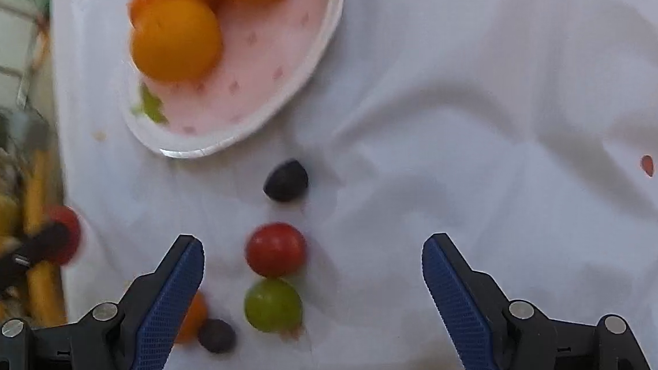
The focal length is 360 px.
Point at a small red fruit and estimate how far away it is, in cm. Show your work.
Position in the image: (276, 249)
Edge pixels: (275, 222), (275, 277)
Size in the image = 277 - 222 = 55 px
Real size ≈ 2.8 cm
Distance = focal length * real size / size in the image = 360 * 2.8 / 55 = 18.3 cm
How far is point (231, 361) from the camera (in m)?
0.18
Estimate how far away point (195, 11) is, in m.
0.21
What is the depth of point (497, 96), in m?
0.15
